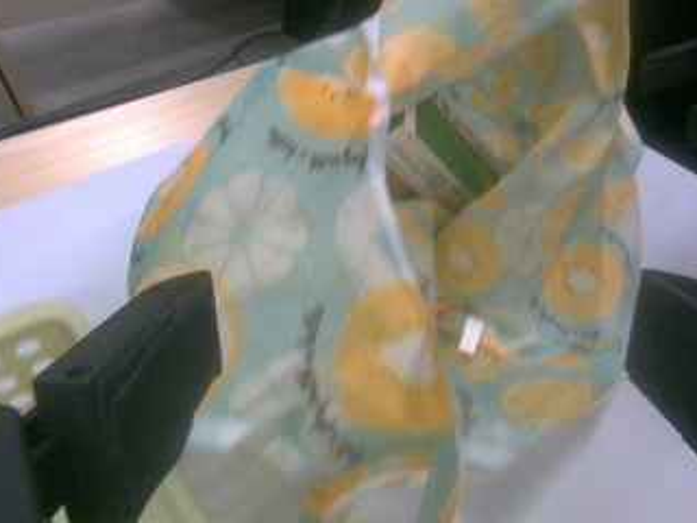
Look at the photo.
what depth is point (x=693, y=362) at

75mm

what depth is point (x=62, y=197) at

356mm

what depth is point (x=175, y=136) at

441mm

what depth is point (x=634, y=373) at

90mm

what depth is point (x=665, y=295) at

81mm

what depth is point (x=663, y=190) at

449mm

